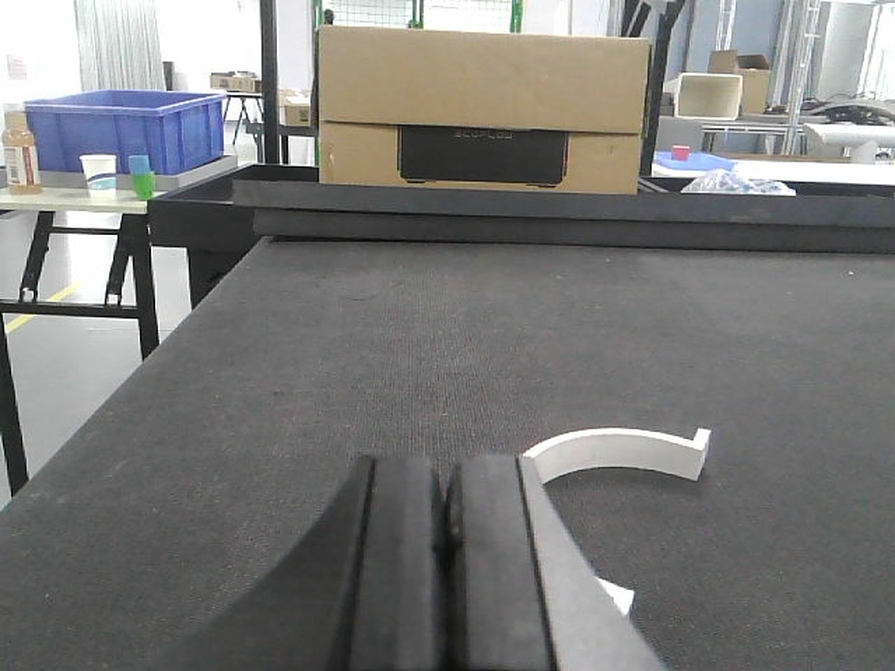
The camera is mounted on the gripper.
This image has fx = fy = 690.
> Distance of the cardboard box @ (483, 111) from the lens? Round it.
I'd say 1.0 m.
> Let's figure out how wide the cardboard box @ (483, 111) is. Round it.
roughly 0.2 m
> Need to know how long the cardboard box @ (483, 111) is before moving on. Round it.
Maybe 0.4 m.
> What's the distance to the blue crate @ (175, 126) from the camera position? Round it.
It's 1.5 m away.
